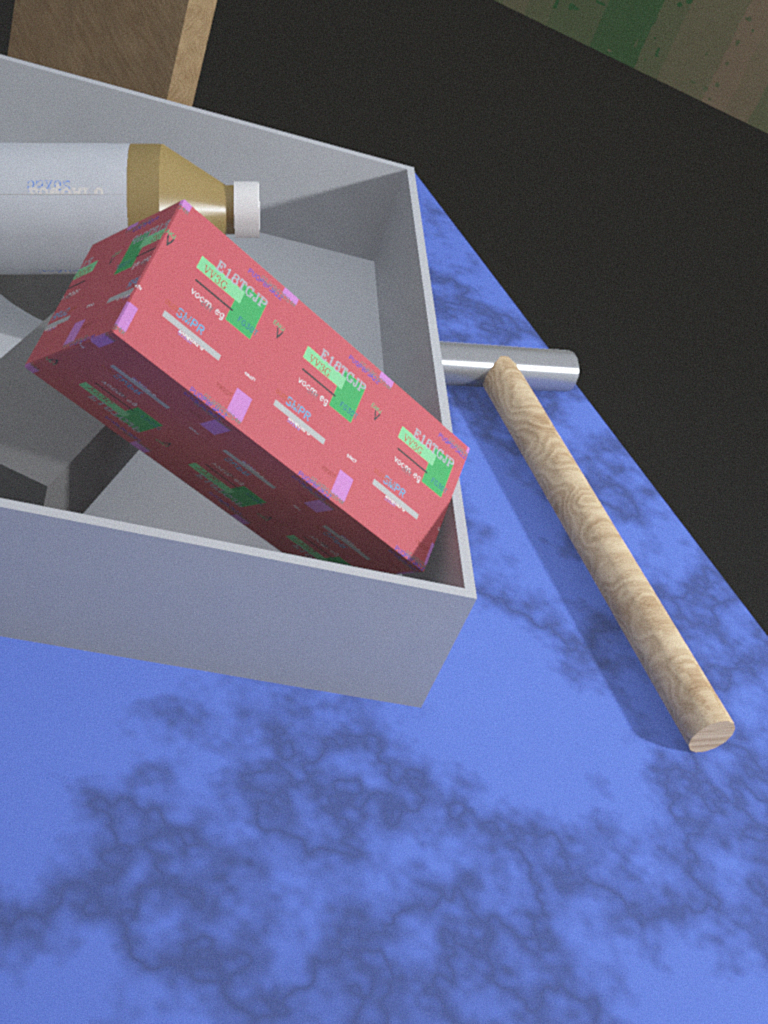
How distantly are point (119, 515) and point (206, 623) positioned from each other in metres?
0.101

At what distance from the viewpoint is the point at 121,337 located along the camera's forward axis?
19.98 inches

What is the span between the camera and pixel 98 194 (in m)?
0.673

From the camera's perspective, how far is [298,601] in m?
0.567

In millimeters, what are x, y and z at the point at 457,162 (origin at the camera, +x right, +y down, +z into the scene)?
(174, -828, 3122)

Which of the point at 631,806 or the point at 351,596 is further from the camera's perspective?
the point at 631,806

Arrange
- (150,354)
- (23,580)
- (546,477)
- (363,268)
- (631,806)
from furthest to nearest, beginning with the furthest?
1. (363,268)
2. (546,477)
3. (631,806)
4. (23,580)
5. (150,354)

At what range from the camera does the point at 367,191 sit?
2.869 ft

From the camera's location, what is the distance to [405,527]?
597mm

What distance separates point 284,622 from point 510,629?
15.0 cm

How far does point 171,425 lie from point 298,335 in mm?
67

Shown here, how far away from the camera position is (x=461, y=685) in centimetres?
63.7

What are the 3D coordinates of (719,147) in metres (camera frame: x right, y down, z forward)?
(0.955, -1.038, 3.751)

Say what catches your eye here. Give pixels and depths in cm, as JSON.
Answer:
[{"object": "bottle", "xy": [101, 199], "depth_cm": 67.3}, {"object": "box", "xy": [249, 396], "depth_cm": 54.6}]

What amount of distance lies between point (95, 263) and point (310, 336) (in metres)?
0.098

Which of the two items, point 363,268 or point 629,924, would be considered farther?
point 363,268

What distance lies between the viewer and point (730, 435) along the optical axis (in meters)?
2.579

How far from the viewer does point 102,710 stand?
559mm
